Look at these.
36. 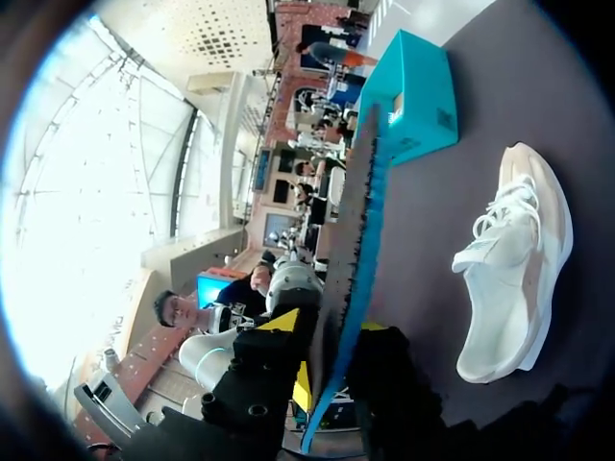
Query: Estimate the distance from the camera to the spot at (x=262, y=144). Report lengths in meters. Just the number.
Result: 6.6
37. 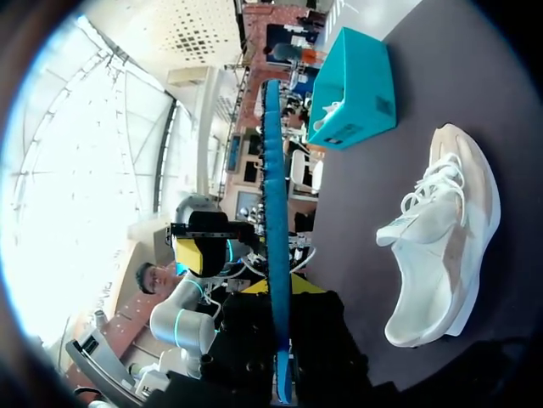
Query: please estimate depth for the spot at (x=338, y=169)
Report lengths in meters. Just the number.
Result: 0.7
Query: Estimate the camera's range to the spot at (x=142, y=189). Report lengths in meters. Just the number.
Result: 5.7
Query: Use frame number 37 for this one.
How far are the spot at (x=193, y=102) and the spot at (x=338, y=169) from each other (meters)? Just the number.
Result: 8.0
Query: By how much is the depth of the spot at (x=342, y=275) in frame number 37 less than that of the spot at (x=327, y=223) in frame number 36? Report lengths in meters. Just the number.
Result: 2.0
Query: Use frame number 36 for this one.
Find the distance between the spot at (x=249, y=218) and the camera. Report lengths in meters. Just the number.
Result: 7.2
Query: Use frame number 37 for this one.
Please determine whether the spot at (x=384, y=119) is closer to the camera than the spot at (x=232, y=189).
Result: yes
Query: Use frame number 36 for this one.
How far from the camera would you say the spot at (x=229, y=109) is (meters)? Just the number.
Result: 5.5
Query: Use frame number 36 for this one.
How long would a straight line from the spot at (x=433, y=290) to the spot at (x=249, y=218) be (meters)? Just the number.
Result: 7.5
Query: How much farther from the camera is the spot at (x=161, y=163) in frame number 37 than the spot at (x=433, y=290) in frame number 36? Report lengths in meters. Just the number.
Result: 6.0
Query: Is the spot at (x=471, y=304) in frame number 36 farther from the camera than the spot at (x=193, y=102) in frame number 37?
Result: no
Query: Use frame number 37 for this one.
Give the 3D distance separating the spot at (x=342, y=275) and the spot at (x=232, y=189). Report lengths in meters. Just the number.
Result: 7.0
